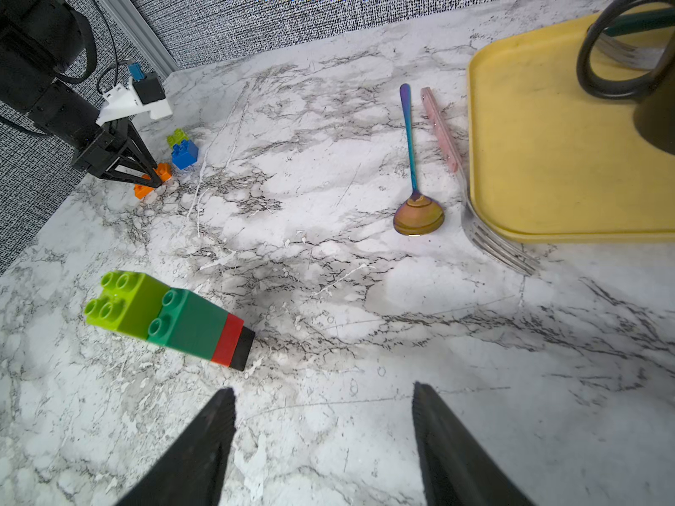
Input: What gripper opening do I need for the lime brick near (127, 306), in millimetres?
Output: 34 millimetres
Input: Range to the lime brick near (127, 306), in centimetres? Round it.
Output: 16 centimetres
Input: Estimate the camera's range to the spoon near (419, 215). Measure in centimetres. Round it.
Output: 23 centimetres
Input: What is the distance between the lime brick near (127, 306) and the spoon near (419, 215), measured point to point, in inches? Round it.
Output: 8 inches
